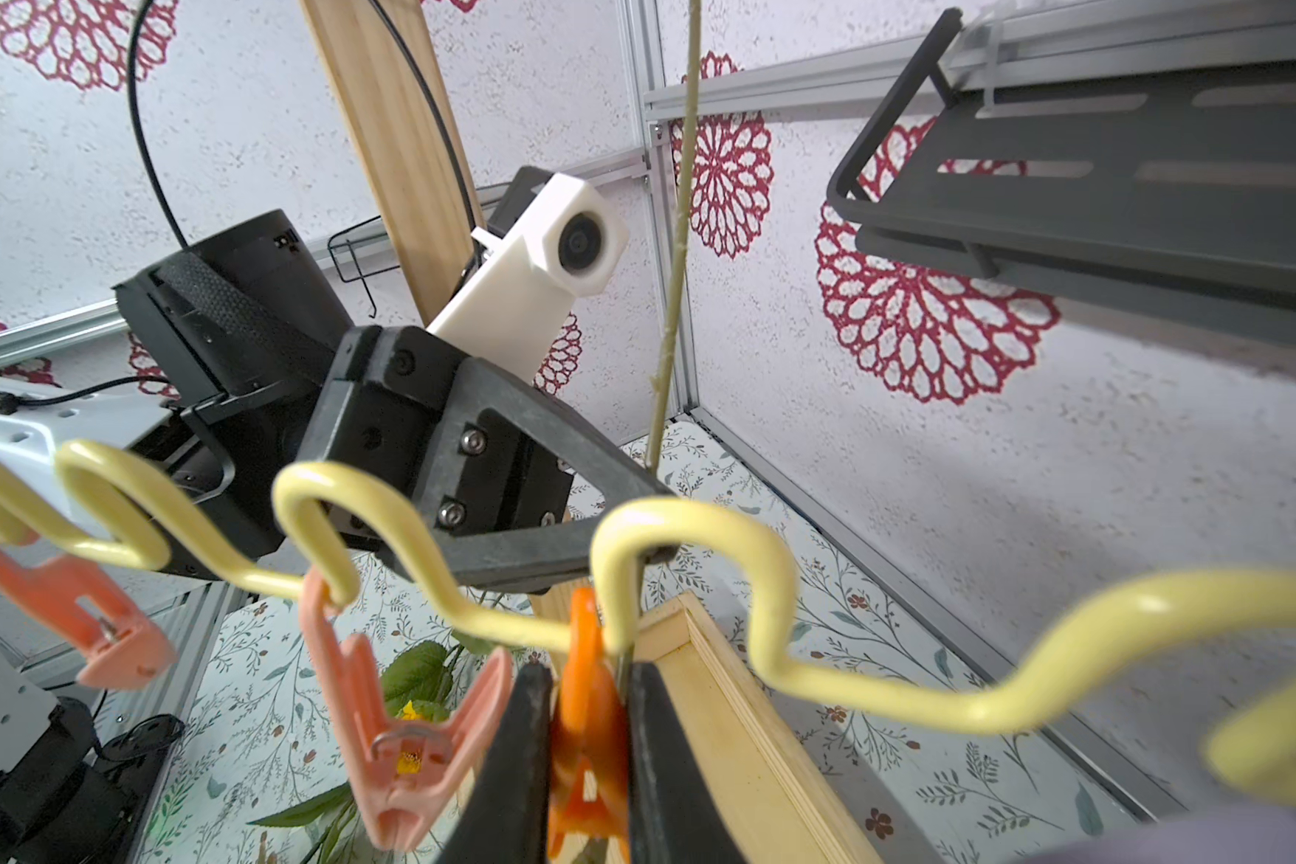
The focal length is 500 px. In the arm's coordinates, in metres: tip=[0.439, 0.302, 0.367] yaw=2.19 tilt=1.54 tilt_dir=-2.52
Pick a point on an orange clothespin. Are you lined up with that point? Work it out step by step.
Orange clothespin: pixel (590, 714)
Spot straight below the gripper: (590, 694)
Error right in the image ≈ 0.003 m
Error up in the image ≈ -0.012 m
Image right, in the arm's axes = (cos(yaw), sin(yaw)) = (cos(2.19), sin(2.19)) = (-0.580, 0.814)
Image up, in the arm's axes = (-sin(yaw), cos(yaw)) = (-0.814, -0.580)
Move = error right * image right + error up * image up = 0.003 * (-0.580, 0.814) + (-0.012) * (-0.814, -0.580) = (0.008, 0.009) m
New position = tip + move = (0.439, 0.302) + (0.008, 0.009) = (0.447, 0.311) m
Length of the move = sqrt(0.008^2 + 0.009^2) = 0.012 m
Lined up (within 0.02 m)? 0.012 < 0.02, so yes
